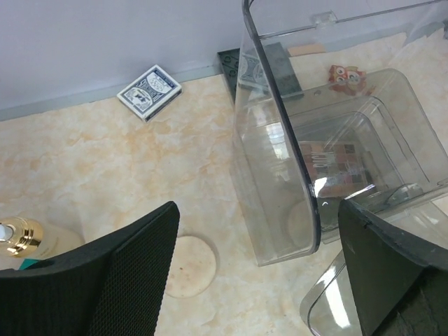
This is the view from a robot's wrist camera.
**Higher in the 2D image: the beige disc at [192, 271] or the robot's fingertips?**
The robot's fingertips

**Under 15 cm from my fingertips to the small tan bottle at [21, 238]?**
No

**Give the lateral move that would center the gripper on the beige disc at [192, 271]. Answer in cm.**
9.4 cm left

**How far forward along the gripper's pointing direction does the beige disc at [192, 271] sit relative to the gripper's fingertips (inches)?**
3.3 in

